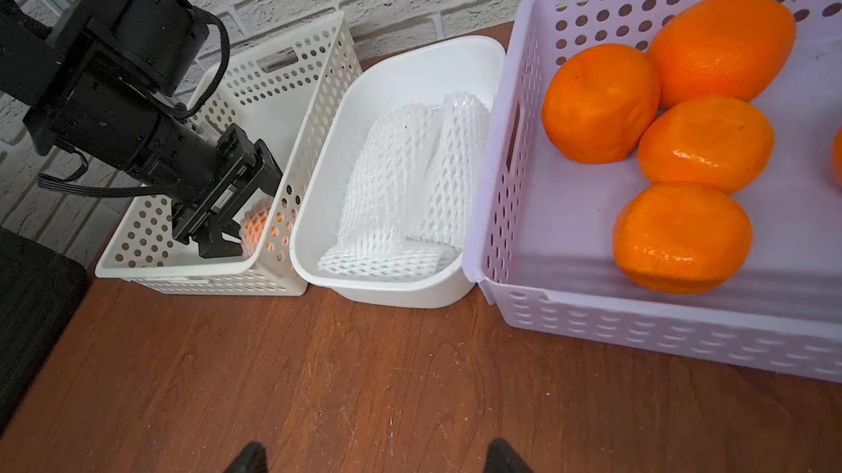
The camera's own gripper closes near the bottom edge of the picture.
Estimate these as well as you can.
how far should the hand go to the side and up or down to be in front of the orange at pixel x=603, y=93
I need it in meters.

Just 0.147 m right and 0.081 m up.

how far should the hand go to the side and up or down to be in front of the white oblong plastic tub at pixel x=460, y=65
I need it in meters.

Just 0.078 m right and 0.101 m up.

how far should the hand go to the side and up or down to be in front of the lilac basket at pixel x=535, y=208
I need it in meters.

Just 0.125 m right and 0.003 m up.

Distance the end effector must still advance to come level with the orange at pixel x=603, y=93 (meters)?

Roughly 0.188 m.

Is the white oblong plastic tub at pixel x=460, y=65 beyond where the jaws end up after a 0.2 m advance along their pointing direction?

yes

